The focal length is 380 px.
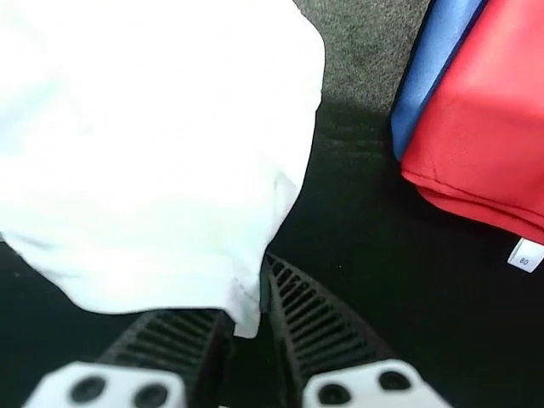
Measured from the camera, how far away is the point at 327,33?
0.642 feet

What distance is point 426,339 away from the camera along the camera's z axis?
25.4 centimetres

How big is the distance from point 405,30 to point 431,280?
0.146 meters

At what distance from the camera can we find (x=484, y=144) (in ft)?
0.535

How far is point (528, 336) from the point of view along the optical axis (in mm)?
251

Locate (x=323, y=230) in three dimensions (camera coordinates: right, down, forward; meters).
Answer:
(0.033, 0.019, 0.229)

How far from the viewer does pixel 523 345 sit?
25.4cm

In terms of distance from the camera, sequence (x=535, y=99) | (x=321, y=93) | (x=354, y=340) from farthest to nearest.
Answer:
(x=321, y=93)
(x=535, y=99)
(x=354, y=340)

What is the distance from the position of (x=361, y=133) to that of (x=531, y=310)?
6.37 inches

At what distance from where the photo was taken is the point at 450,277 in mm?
239

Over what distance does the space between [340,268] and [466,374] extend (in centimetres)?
12.0

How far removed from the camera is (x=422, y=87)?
0.181 meters

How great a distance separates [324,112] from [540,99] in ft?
0.313

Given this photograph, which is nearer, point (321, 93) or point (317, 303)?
point (317, 303)

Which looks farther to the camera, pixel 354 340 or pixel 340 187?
pixel 340 187

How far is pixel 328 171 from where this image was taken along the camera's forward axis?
8.57 inches

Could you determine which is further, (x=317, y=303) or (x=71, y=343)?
(x=71, y=343)

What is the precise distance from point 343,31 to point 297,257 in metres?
0.128

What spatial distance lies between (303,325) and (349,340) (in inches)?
0.48

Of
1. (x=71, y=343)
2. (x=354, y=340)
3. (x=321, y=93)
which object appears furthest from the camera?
(x=71, y=343)

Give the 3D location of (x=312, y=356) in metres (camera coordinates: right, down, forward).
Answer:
(0.010, 0.035, 0.086)

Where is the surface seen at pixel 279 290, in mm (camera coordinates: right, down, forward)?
(3, 27, 112)

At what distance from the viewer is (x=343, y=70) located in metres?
0.201
